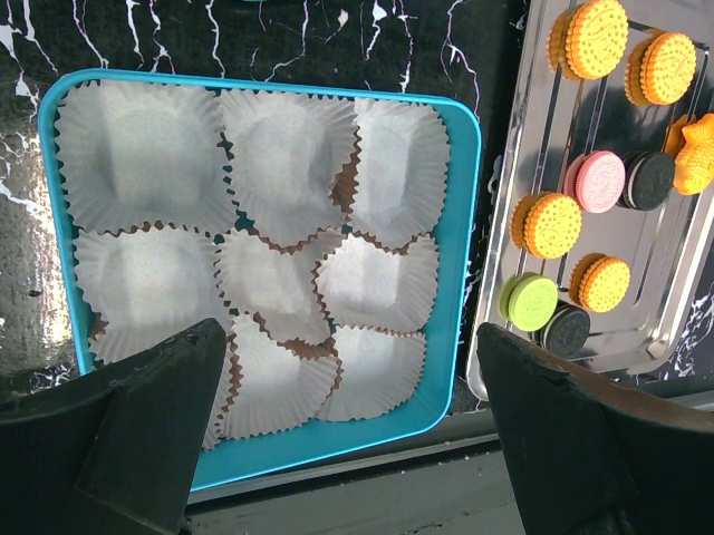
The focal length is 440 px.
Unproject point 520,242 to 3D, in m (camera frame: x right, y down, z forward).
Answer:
(0.118, -0.021, 0.317)

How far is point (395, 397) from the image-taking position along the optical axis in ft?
0.89

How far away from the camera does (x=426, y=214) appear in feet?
0.82

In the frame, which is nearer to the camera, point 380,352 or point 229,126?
point 229,126

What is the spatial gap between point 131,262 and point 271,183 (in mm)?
76

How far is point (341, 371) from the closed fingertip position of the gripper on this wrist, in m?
0.11

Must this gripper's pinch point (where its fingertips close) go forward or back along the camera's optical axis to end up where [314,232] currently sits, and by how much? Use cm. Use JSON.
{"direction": "forward", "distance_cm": 7.7}

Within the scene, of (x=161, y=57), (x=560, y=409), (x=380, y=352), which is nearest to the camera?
(x=560, y=409)

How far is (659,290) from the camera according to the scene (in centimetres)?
40.3

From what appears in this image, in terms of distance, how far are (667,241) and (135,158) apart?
425 millimetres

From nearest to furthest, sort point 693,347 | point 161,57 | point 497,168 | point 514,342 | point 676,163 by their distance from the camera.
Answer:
point 514,342 < point 161,57 < point 497,168 < point 676,163 < point 693,347

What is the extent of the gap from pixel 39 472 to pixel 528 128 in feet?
1.00

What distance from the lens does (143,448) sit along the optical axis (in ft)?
0.30

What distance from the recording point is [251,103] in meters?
0.20

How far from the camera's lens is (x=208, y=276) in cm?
21.1

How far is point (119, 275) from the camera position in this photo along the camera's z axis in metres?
0.19

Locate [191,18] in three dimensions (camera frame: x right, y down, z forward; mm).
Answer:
(-78, -118, 200)

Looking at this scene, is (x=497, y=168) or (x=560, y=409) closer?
(x=560, y=409)

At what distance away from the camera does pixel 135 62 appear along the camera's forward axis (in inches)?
7.71

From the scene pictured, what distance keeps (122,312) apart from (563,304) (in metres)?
0.32

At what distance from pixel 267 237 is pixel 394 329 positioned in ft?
0.31

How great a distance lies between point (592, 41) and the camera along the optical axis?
27.6cm

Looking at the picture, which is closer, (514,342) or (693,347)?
(514,342)

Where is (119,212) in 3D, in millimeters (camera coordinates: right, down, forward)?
(-108, -27, 196)

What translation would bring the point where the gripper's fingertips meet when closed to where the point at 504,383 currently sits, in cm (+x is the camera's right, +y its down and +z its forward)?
(4.3, 1.3, -2.6)

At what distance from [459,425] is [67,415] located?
0.34 meters

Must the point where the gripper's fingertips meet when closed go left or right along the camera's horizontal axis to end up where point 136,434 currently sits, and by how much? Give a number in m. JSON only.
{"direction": "left", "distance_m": 0.043}
